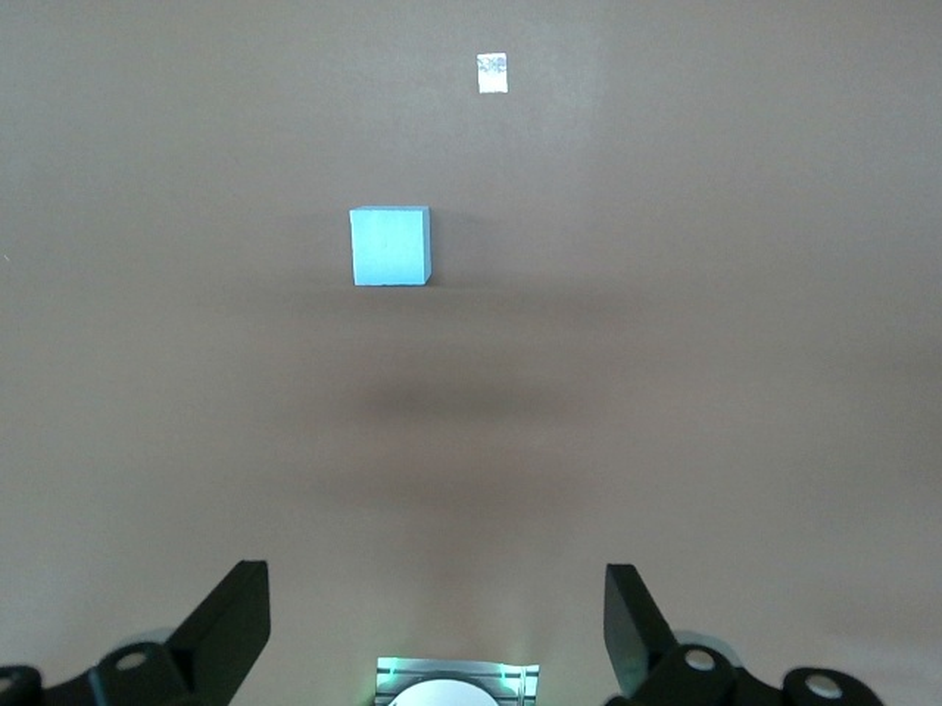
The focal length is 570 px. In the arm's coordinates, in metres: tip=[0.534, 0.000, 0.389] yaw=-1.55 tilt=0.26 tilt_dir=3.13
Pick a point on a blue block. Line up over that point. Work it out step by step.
Blue block: at (390, 236)
Spot straight below the gripper: (467, 282)
Gap right in the image ~ -0.061 m
Gap up in the image ~ 0.051 m
Image right, in the arm's axes = (cos(yaw), sin(yaw)) = (cos(-1.55), sin(-1.55)) = (0.021, -1.000)
Image up, in the arm's axes = (-sin(yaw), cos(yaw)) = (1.000, 0.021)
Move = gap right * image right + gap up * image up = -0.061 * (0.021, -1.000) + 0.051 * (1.000, 0.021) = (0.050, 0.062) m
Target = tip + move = (0.534, 0.000) + (0.050, 0.062) = (0.584, 0.062) m
Length of the move = sqrt(0.050**2 + 0.062**2) = 0.080 m
Lined up before the move (within 0.02 m)? 0.080 >= 0.02, so no
